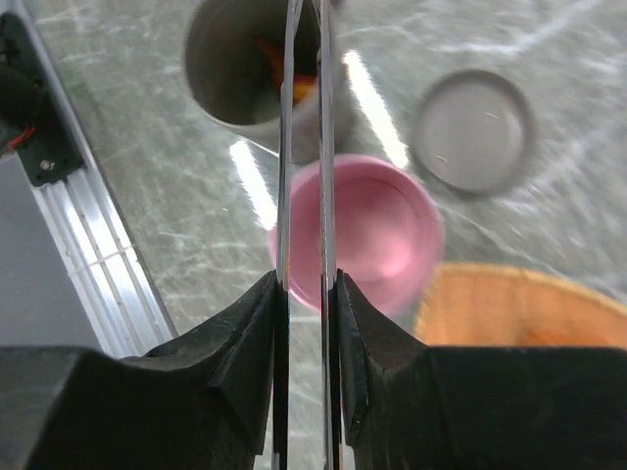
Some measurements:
[INFO] farther of pixel column 193, row 280 and pixel column 519, row 230: pixel column 193, row 280
[INFO] pixel column 547, row 138 camera depth: 361 mm
[INFO] farther target (pixel column 402, row 276, pixel column 94, row 164): pixel column 94, row 164
